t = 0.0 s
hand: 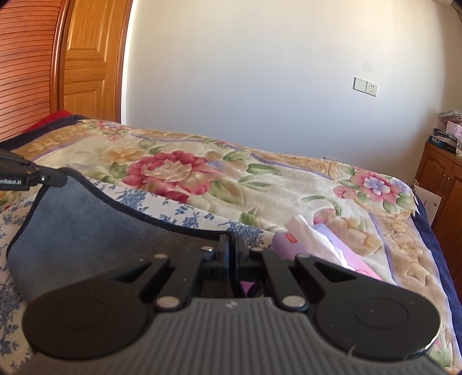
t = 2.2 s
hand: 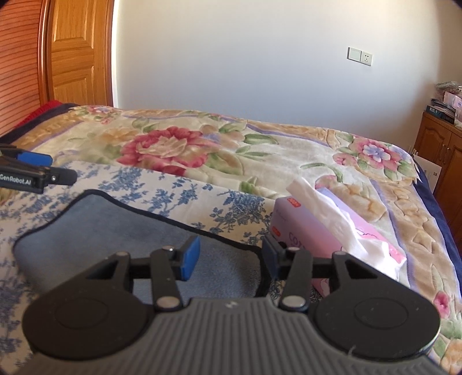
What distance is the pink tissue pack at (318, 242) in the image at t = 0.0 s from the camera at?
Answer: about 0.199m
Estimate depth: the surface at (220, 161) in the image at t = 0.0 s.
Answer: about 0.635m
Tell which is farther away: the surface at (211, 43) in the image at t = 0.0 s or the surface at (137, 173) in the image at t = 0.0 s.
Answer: the surface at (211, 43) in the image at t = 0.0 s
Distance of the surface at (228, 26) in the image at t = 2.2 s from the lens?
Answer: about 1.115m
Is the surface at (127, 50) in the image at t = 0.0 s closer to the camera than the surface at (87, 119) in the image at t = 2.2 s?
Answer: no
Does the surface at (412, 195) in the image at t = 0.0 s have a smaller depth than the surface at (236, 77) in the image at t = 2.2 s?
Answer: yes
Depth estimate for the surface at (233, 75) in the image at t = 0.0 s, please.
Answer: about 1.322m
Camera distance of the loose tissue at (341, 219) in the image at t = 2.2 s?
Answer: about 0.176m
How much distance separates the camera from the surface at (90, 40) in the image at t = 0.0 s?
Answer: about 1.048m
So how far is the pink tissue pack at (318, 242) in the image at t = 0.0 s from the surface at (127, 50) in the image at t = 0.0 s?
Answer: about 2.029m
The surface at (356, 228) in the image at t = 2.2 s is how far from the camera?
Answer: about 0.184m
